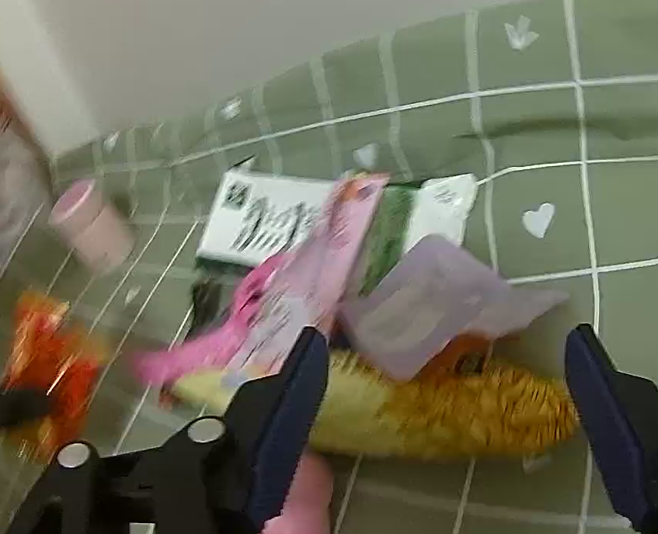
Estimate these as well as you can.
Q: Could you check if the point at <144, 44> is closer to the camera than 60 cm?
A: Yes.
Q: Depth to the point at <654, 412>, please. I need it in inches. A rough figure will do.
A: ~3 in.
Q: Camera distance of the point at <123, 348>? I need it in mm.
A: ~297 mm.
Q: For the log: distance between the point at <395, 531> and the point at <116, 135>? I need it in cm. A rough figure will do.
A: ~40 cm.
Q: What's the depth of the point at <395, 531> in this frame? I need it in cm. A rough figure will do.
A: ~16 cm.
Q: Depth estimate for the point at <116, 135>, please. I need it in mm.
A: ~412 mm.
